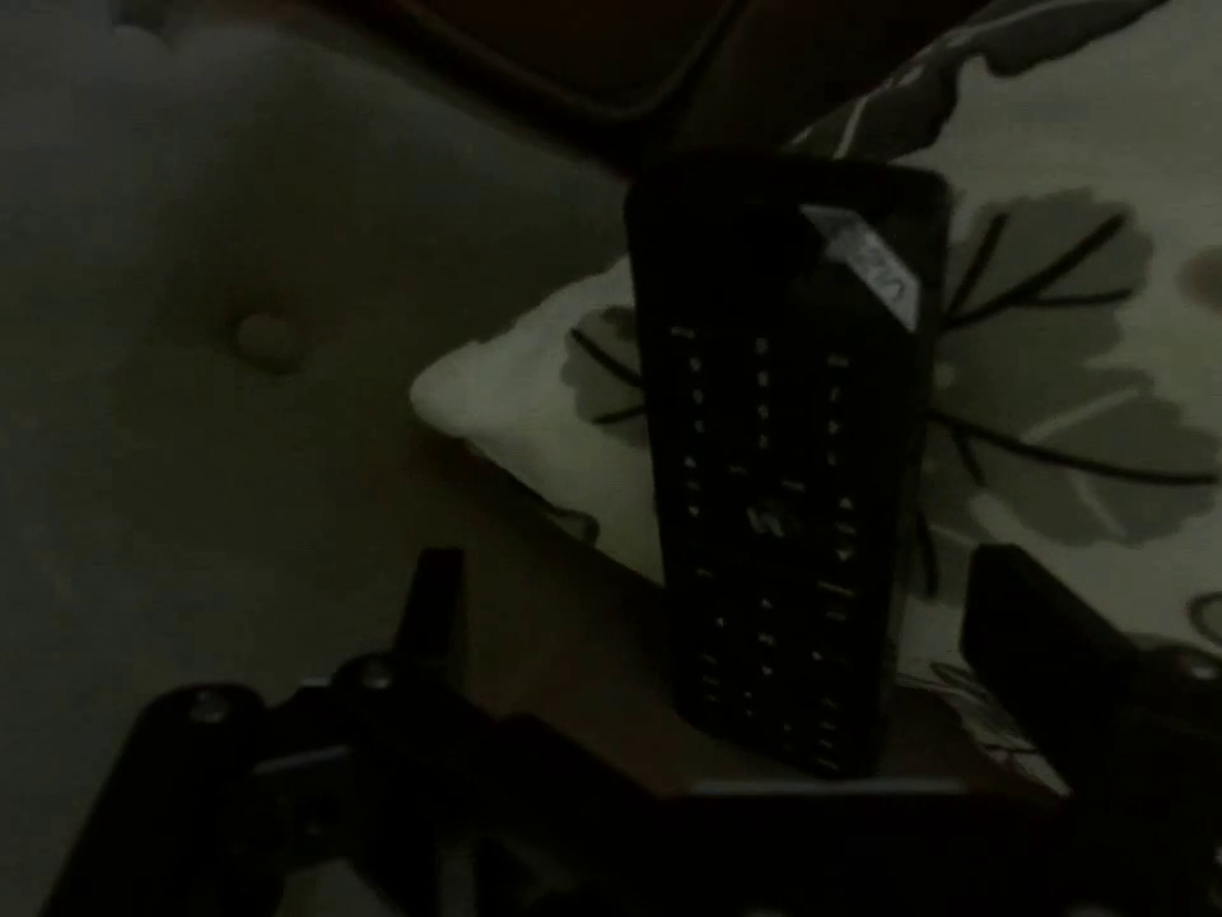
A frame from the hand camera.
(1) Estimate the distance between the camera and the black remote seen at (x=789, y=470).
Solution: About 0.191 metres.
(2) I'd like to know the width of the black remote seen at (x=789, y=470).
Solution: About 0.055 metres.
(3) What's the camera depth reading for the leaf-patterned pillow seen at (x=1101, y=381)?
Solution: About 0.180 metres.
